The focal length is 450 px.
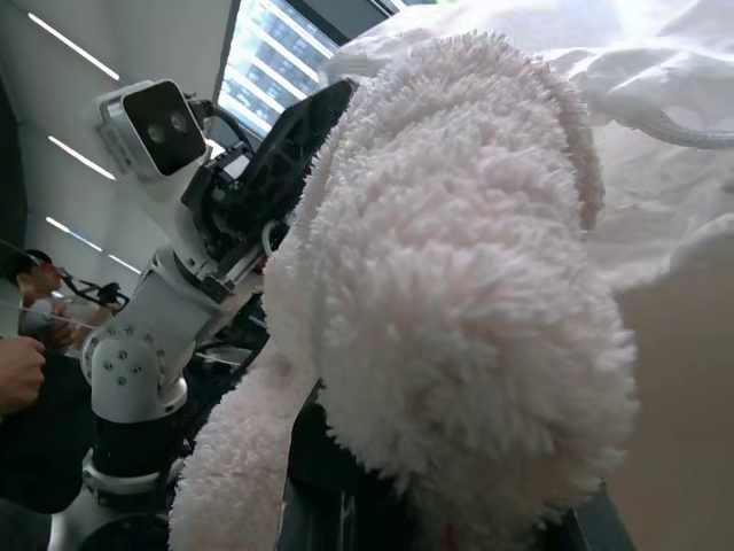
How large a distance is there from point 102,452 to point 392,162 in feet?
1.031

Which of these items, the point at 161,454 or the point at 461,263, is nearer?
the point at 461,263

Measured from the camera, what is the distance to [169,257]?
256mm

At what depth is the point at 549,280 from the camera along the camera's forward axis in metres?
0.062

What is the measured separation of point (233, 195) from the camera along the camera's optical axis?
220 millimetres

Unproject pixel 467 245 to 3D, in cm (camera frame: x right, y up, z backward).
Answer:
(1.5, 0.4, -6.3)

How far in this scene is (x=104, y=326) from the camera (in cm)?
28.1

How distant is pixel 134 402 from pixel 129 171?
14.9 centimetres

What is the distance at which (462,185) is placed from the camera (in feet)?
0.202

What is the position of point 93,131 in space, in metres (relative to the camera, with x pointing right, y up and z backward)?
(-0.127, 0.068, -0.216)

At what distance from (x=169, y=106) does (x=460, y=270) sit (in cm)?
20.9

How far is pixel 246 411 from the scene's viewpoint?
10.4 centimetres

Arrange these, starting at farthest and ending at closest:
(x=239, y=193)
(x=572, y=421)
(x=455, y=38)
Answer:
(x=239, y=193) → (x=455, y=38) → (x=572, y=421)

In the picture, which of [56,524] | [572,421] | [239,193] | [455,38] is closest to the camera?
[572,421]

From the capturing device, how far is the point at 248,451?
0.095 meters

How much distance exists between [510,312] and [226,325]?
264 mm

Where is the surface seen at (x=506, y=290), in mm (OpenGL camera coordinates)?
(19, -2, -60)

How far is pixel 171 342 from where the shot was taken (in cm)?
28.1

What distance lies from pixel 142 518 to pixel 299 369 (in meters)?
0.265

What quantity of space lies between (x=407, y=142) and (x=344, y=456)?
46mm

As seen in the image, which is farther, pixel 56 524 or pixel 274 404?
pixel 56 524

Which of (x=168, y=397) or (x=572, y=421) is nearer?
(x=572, y=421)

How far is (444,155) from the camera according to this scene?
0.063 meters
